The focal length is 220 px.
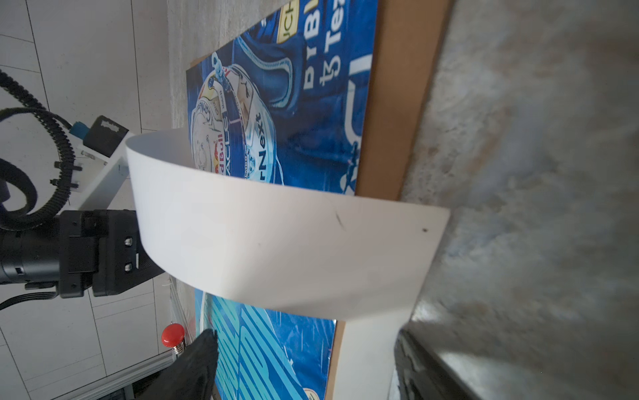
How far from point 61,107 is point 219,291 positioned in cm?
52.7

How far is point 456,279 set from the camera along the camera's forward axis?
7.6cm

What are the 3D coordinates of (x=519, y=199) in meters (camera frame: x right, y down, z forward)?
(0.058, -0.004, 0.062)

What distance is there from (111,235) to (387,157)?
0.835ft

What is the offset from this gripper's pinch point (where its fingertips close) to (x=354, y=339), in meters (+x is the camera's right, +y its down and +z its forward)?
(0.024, 0.007, 0.016)

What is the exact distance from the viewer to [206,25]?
0.758ft

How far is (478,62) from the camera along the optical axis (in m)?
0.07

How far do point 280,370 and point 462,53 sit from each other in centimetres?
20.2

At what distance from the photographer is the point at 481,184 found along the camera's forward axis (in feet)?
0.22

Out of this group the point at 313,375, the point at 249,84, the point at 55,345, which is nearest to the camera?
the point at 313,375

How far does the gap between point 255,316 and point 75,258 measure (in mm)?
169

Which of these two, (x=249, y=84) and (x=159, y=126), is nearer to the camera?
(x=249, y=84)

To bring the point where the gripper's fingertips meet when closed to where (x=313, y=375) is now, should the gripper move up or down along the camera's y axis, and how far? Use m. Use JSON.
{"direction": "down", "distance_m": 0.044}

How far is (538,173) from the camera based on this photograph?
0.06 m

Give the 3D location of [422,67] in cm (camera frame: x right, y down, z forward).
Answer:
(3.9, -4.7, 7.6)

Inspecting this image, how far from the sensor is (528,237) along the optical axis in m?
0.06

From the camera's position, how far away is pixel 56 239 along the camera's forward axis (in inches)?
8.07

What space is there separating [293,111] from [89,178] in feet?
0.79

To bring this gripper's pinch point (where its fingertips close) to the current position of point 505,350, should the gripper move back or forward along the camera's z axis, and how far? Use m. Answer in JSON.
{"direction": "back", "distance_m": 0.027}

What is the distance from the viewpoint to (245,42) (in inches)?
6.40

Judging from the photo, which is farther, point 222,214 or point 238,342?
point 238,342

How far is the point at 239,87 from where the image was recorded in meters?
0.18

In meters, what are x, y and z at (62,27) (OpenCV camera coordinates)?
(-0.387, -0.279, 0.355)

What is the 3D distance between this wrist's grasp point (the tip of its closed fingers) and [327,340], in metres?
0.04

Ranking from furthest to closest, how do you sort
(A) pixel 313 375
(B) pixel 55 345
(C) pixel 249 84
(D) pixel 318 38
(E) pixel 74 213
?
(B) pixel 55 345 > (E) pixel 74 213 > (C) pixel 249 84 > (A) pixel 313 375 > (D) pixel 318 38

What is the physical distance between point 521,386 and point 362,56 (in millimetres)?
117

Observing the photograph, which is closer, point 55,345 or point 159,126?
point 159,126
